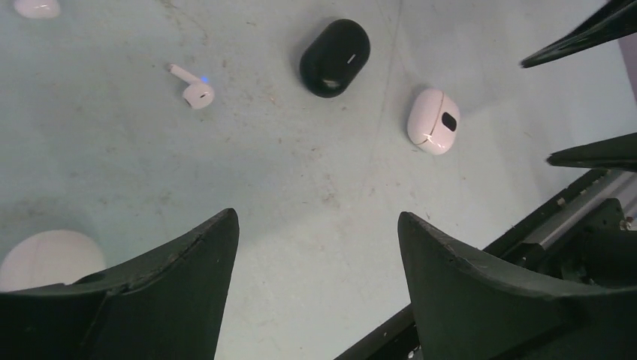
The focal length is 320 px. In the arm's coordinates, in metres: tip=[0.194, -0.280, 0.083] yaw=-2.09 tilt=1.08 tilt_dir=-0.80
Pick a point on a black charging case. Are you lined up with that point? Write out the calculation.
Black charging case: at (335, 58)
Where the gripper would land if lowered vertically: (265, 220)
Offset right in the picture ≈ 0.040 m
Offset up in the picture ≈ 0.113 m
Picture right, in the arm's axes = (cos(yaw), sin(yaw)) = (cos(-2.09), sin(-2.09)) = (-0.496, -0.868)
Picture up, in the arm's axes = (-sin(yaw), cos(yaw)) = (0.868, -0.496)
Move = offset right * picture right + offset up * picture up = 0.040 * (-0.496, -0.868) + 0.113 * (0.868, -0.496) = (0.078, -0.091) m
Target = tip + move = (0.194, -0.280) + (0.078, -0.091) = (0.272, -0.371) m
Length of the move = sqrt(0.078^2 + (-0.091)^2) = 0.120 m
Lined up (within 0.02 m)? 0.120 >= 0.02, so no
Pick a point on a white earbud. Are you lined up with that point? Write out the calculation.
White earbud: at (197, 93)
Where the gripper would land if lowered vertically: (265, 220)
Offset right in the picture ≈ -0.047 m
Offset up in the picture ≈ 0.077 m
Picture right, in the arm's axes = (cos(yaw), sin(yaw)) = (cos(-2.09), sin(-2.09)) = (-0.496, -0.868)
Picture up, in the arm's axes = (-sin(yaw), cos(yaw)) = (0.868, -0.496)
Move = offset right * picture right + offset up * picture up = -0.047 * (-0.496, -0.868) + 0.077 * (0.868, -0.496) = (0.090, 0.003) m
Target = tip + move = (0.194, -0.280) + (0.090, 0.003) = (0.284, -0.277) m
Length of the move = sqrt(0.090^2 + 0.003^2) = 0.090 m
Lined up (within 0.02 m)? 0.090 >= 0.02, so no
